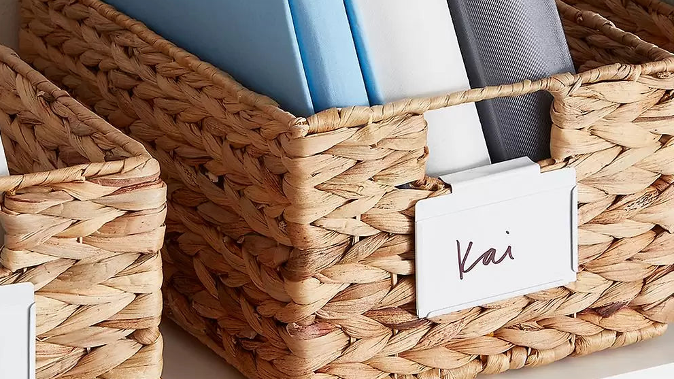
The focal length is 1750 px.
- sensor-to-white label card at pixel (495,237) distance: 85 cm
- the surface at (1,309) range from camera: 77 cm
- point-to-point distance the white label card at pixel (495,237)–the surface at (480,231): 1 cm
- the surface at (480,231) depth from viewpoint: 84 cm
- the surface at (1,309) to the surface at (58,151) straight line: 12 cm
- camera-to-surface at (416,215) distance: 83 cm
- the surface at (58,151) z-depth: 85 cm
